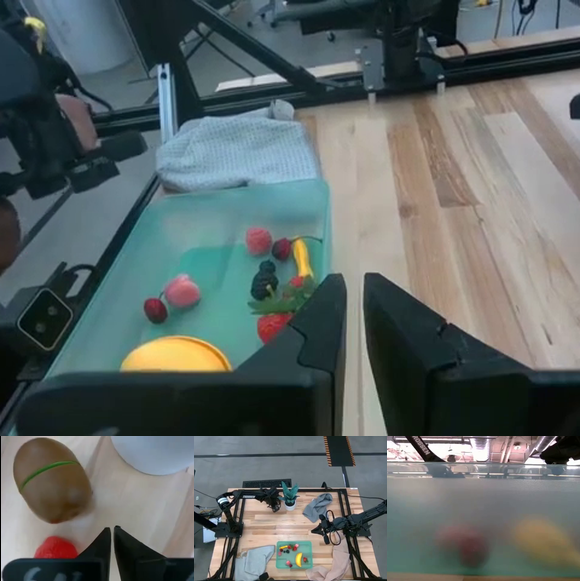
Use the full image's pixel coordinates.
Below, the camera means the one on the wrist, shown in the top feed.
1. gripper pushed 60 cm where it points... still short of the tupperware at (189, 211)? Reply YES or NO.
NO
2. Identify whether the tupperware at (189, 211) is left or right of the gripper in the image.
left
